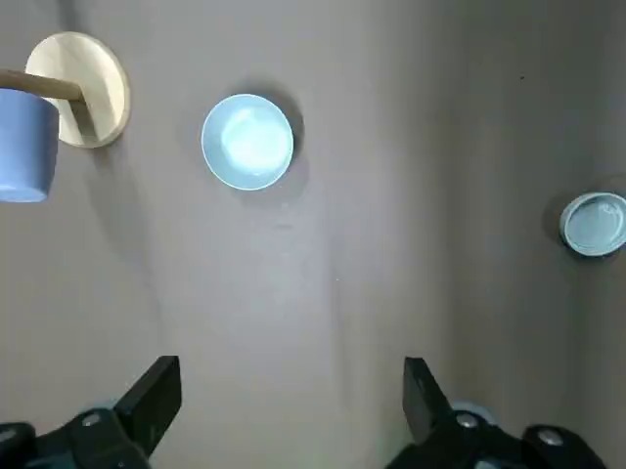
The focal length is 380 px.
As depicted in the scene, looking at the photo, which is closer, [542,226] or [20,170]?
[20,170]

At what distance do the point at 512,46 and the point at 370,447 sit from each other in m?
0.632

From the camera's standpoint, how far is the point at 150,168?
548mm

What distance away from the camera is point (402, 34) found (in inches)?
18.52

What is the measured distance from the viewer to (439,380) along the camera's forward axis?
59.0 cm

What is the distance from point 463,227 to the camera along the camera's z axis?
1.724ft

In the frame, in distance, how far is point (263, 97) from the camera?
0.508 m

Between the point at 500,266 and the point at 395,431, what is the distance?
0.320m

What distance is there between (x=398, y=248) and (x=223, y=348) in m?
0.322

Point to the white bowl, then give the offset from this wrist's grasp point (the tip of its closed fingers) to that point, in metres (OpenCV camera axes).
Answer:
(247, 140), offset (-0.083, -0.187, 0.363)

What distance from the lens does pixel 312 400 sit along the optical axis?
2.043ft

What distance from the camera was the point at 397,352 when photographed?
0.585 metres

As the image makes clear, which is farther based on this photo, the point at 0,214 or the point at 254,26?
the point at 0,214

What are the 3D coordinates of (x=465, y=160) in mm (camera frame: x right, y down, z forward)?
(200, -105, 502)

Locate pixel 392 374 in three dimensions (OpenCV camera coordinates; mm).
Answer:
(123, 213, 596)

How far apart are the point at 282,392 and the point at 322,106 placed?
1.480ft

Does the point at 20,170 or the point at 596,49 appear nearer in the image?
the point at 20,170

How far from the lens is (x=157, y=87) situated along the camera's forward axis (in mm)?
517
